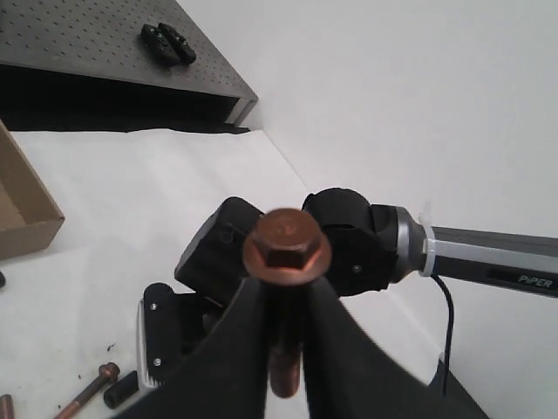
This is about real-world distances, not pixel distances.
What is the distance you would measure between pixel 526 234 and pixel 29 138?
74.8cm

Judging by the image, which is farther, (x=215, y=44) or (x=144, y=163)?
(x=215, y=44)

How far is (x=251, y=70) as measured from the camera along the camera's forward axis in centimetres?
97.9

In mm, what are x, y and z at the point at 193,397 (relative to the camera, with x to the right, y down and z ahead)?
(-13, 31, 64)

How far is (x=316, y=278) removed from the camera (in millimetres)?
96

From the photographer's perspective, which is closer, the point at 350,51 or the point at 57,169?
the point at 57,169

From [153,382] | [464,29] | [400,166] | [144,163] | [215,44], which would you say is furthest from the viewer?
[215,44]

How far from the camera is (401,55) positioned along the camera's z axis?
31.07 inches

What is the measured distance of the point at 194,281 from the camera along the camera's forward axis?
0.283m

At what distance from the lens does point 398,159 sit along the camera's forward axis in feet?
2.672

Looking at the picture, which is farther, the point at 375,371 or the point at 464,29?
the point at 464,29

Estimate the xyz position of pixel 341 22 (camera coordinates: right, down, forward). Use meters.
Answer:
(0.120, -0.329, 0.843)

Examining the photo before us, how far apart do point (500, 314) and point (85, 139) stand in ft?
2.382

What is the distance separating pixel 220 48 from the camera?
102.0 centimetres

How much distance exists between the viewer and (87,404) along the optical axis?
370 millimetres

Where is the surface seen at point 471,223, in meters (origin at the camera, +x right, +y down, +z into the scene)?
(0.335, 0.058, 0.758)

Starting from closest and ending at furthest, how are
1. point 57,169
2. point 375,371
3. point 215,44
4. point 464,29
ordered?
point 375,371 → point 57,169 → point 464,29 → point 215,44

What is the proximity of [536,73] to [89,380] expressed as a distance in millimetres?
734

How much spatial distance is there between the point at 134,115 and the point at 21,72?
0.207m

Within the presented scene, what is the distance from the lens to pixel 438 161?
0.777 metres

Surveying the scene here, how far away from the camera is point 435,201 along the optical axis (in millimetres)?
786

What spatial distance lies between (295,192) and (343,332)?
0.800 metres

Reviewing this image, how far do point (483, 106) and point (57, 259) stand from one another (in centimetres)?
67.0
